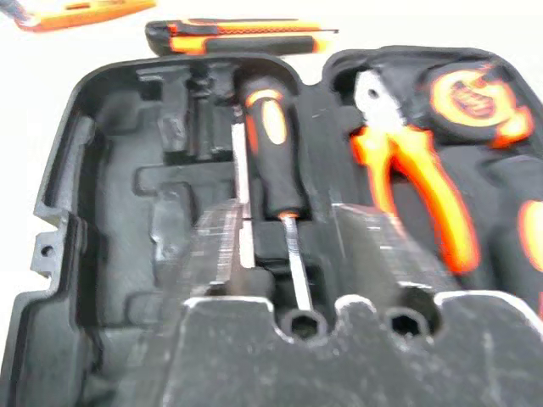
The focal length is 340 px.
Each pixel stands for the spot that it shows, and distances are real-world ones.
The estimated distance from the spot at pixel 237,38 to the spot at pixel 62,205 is 15.6 cm.
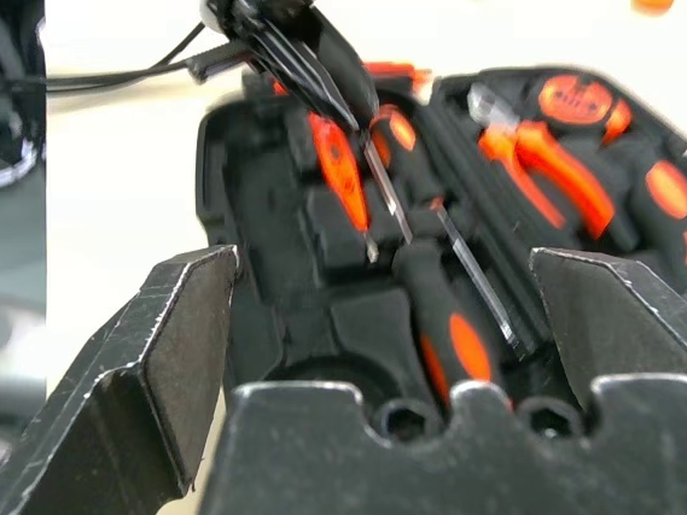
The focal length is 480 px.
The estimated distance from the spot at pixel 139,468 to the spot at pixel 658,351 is 7.0 cm.
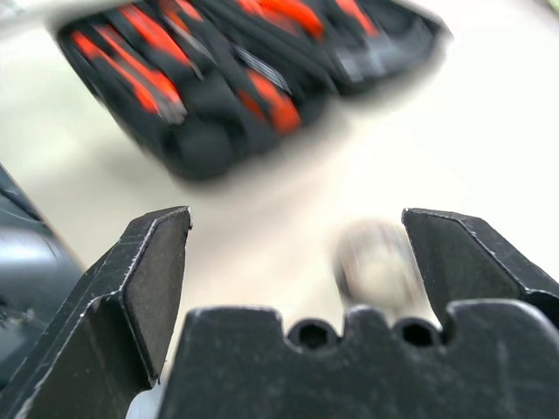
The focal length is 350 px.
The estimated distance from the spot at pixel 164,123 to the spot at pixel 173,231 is 17.5 cm.
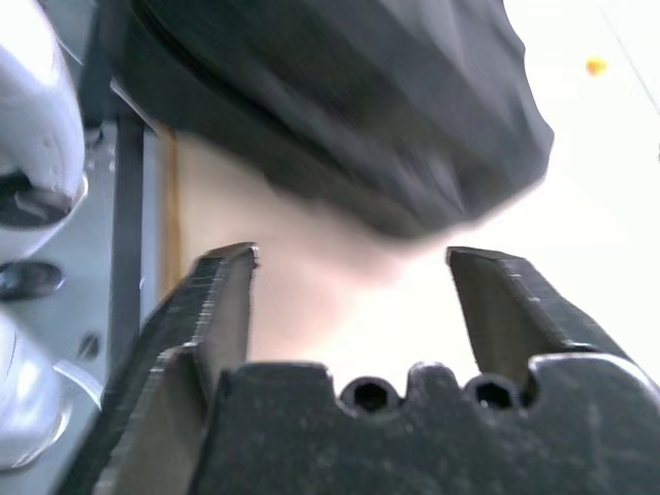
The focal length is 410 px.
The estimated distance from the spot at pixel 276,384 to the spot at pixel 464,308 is 6.2 cm.
